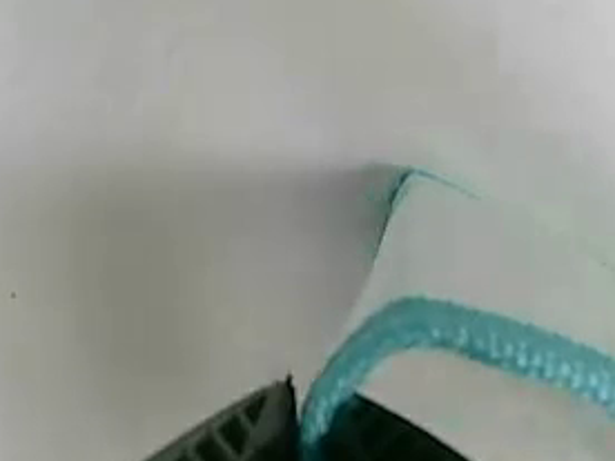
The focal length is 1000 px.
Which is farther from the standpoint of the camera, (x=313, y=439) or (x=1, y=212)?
(x=1, y=212)

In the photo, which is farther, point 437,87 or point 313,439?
point 437,87

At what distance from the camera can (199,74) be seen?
311 mm

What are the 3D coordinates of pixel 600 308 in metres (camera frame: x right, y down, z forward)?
(0.083, 0.022, 0.281)

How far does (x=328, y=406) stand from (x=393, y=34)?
0.668ft

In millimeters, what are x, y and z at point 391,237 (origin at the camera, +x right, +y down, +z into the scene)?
(24, 2, 284)

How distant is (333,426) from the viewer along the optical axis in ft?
0.421

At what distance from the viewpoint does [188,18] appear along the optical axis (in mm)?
314

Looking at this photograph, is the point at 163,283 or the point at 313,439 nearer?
the point at 313,439

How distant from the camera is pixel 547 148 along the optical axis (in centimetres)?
30.8

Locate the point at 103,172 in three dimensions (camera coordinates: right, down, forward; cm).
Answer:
(-6.2, -1.8, 30.8)

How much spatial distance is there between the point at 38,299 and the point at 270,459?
197 mm

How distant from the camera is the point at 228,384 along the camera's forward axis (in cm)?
30.0

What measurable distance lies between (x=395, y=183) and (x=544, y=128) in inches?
1.97

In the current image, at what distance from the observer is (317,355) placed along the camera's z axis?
0.987 feet

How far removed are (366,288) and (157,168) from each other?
0.246 ft

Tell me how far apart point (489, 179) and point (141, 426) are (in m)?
0.128

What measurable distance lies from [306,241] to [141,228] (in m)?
0.050

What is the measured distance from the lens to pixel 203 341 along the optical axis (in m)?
0.302

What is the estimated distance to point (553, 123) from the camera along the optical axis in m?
0.309

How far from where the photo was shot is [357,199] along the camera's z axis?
30.6 centimetres
